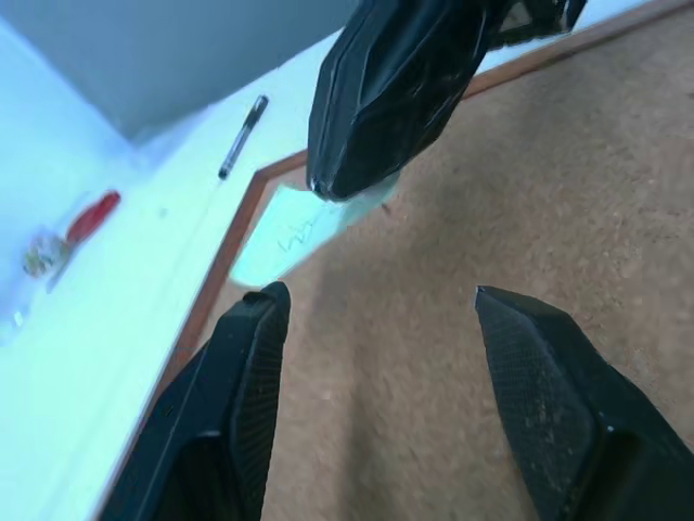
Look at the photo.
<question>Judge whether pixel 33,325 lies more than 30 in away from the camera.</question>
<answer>No</answer>
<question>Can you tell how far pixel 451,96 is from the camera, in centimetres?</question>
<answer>9.7 cm</answer>
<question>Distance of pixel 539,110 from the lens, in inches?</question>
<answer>7.8 in</answer>
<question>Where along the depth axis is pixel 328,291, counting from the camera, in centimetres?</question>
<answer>19.9 cm</answer>
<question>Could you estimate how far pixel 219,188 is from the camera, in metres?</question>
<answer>0.399 m</answer>
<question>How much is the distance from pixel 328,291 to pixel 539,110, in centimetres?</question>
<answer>13.1 cm</answer>
